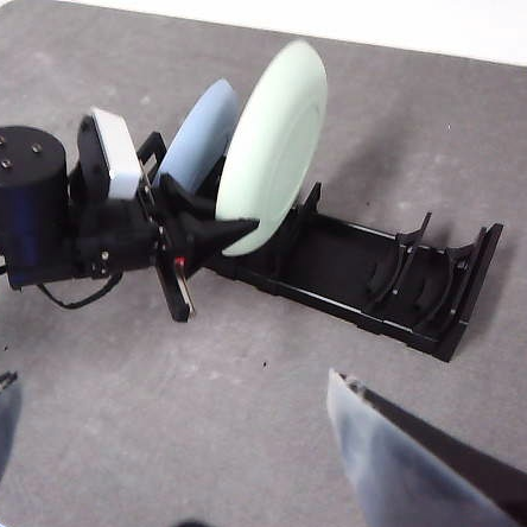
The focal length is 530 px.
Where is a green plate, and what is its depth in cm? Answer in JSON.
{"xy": [275, 141], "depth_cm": 40.4}
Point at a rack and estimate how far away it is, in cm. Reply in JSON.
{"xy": [388, 279], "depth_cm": 55.8}
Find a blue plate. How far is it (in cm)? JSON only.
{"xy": [201, 137], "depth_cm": 49.8}
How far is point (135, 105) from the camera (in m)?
0.815
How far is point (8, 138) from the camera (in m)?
0.351
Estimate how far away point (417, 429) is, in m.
0.102
